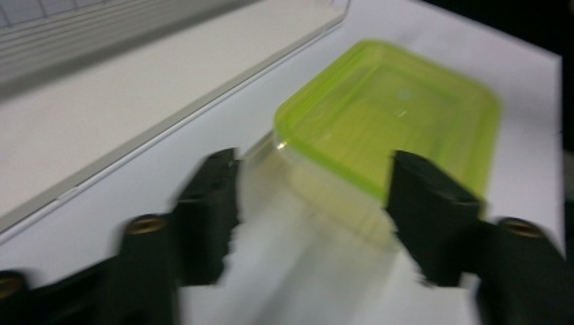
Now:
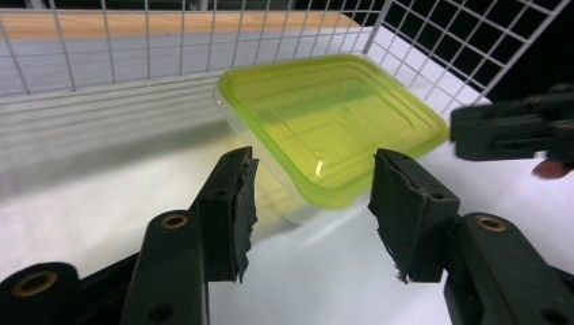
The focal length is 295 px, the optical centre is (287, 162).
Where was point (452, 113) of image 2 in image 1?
moved
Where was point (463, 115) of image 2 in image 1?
moved
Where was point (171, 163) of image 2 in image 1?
[55, 92]
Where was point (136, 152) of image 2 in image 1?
[13, 90]
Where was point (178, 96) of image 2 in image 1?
[49, 37]
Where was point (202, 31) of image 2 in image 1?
out of view
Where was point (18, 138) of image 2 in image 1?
out of view
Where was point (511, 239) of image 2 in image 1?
on the gripper
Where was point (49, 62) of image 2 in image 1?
out of view
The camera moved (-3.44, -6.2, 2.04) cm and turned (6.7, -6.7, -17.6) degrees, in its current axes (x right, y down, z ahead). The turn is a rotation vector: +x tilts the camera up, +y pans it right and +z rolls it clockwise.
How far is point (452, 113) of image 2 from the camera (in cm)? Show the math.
In image 1: it moved, so can't triangulate
Estimated depth ≈ 18.4 cm
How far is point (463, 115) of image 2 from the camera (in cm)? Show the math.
In image 1: it moved, so can't triangulate
Estimated depth ≈ 18.0 cm
